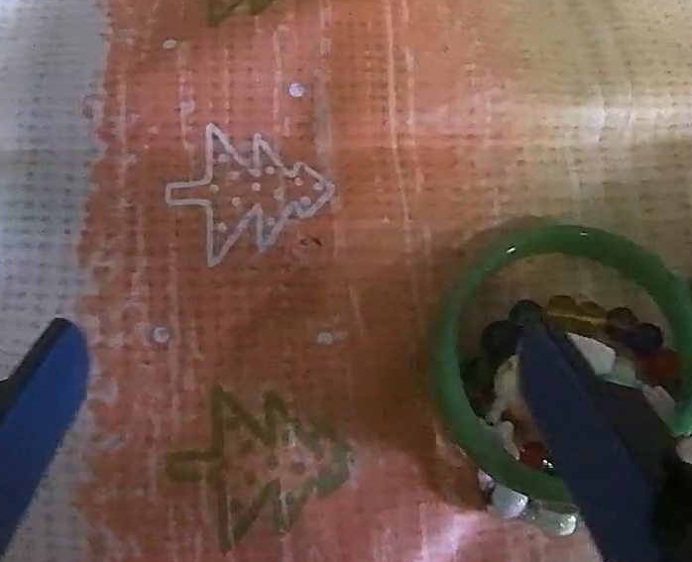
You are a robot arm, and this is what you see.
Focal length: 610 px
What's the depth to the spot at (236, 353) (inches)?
5.6
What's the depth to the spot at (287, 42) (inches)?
6.2
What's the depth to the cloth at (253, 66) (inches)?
6.1
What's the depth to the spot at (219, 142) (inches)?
5.9
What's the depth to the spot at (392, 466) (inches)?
5.5
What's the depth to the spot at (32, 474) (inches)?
3.3
